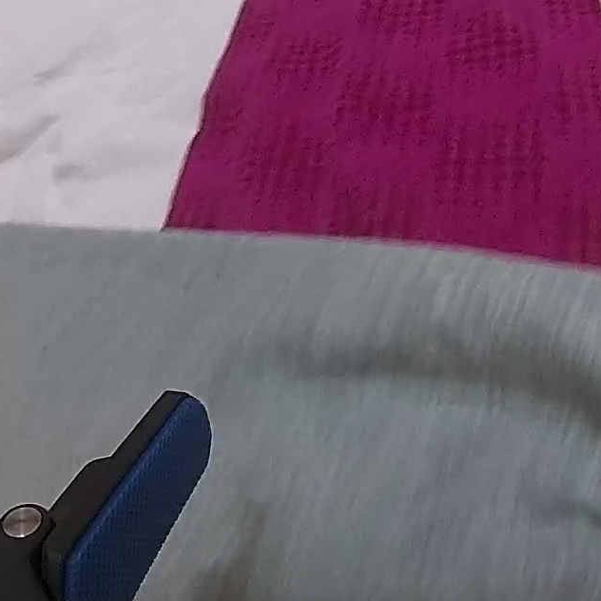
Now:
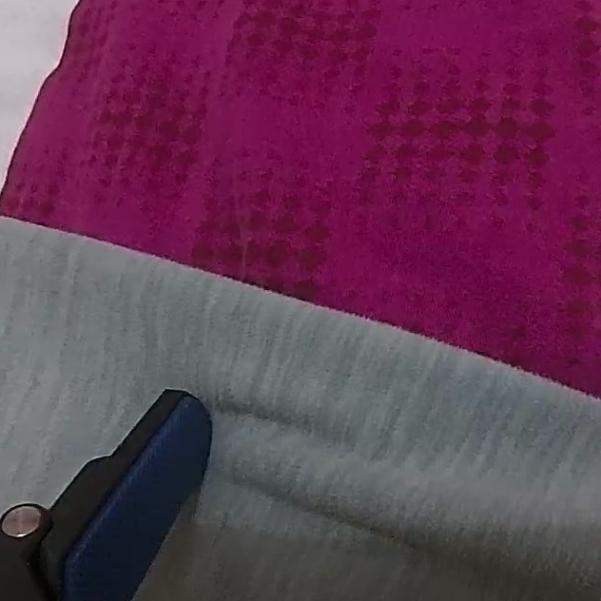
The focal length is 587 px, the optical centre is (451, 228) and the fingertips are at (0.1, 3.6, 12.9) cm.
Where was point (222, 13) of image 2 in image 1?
[327, 96]
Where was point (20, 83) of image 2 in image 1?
[167, 144]
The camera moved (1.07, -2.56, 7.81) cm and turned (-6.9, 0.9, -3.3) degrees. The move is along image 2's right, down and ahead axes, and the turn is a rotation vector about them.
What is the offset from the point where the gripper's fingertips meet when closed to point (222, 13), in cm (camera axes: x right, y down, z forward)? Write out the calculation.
Same point in image 1: (327, 96)
Lens distortion: too large to triangulate
Estimated depth ≈ 13.6 cm
Right of the camera ≈ -5.9 cm
Down from the camera ≈ -5.6 cm
From the fingertips = (right, down, depth) − fingertips = (-5.9, -5.6, 13.6) − (0.1, 3.6, 12.9) = (-6.0, -9.2, 0.7) cm
If I closed now, would that point be between the fingertips? no
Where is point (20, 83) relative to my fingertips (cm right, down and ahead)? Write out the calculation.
Same point in image 1: (167, 144)
Lens distortion: too large to triangulate
Estimated depth ≈ 13.9 cm
Right of the camera ≈ -13.1 cm
Down from the camera ≈ -4.4 cm
From the fingertips = (right, down, depth) − fingertips = (-13.1, -4.4, 13.9) − (0.1, 3.6, 12.9) = (-13.2, -8.0, 1.0) cm
If I closed now, would that point be between the fingertips? no
